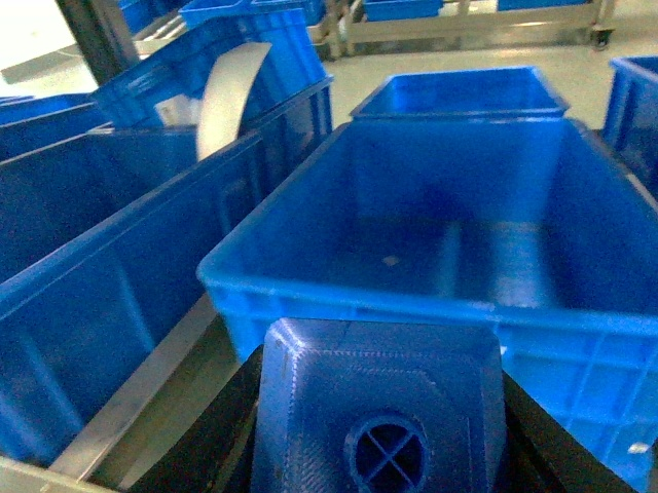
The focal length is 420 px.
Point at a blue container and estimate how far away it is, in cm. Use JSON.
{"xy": [510, 91], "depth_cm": 91.0}
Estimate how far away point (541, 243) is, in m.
0.582
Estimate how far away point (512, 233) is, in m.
0.613
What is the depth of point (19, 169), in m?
0.624
